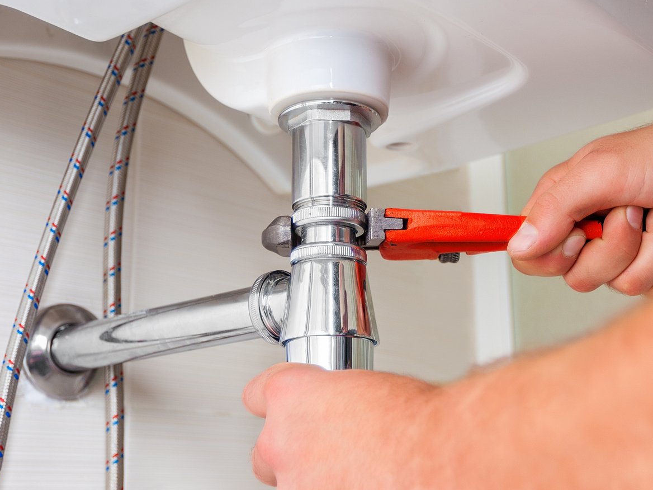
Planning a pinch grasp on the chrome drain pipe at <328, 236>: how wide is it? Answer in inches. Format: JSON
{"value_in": 1.4}
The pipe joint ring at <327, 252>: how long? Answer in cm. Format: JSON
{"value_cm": 3.7}
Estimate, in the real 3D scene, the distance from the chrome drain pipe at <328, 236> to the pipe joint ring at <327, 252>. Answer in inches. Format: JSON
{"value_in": 0.4}
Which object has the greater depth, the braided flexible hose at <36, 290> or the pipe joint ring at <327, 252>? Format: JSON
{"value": "braided flexible hose"}
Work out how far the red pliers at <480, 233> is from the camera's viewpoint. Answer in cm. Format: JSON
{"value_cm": 57.0}
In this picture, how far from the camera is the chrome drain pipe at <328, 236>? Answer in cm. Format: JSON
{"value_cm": 54.3}
